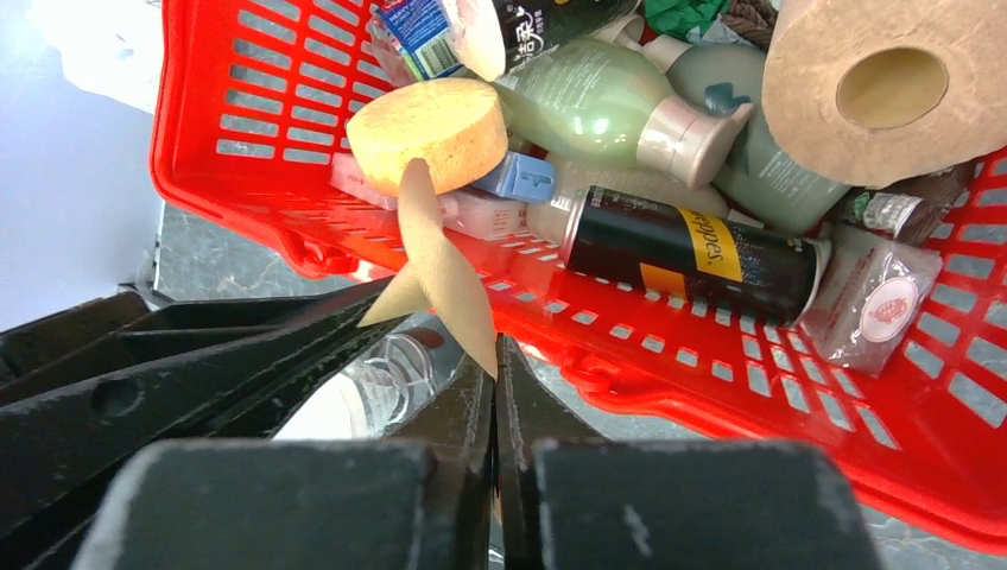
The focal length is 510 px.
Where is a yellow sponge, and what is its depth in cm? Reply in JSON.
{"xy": [429, 133], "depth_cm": 31.3}
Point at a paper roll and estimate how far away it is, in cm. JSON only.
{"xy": [891, 83], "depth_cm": 23.8}
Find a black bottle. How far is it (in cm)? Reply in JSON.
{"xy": [689, 249], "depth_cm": 29.7}
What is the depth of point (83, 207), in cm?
66.8
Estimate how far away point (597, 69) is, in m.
0.332
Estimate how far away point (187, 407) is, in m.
0.116
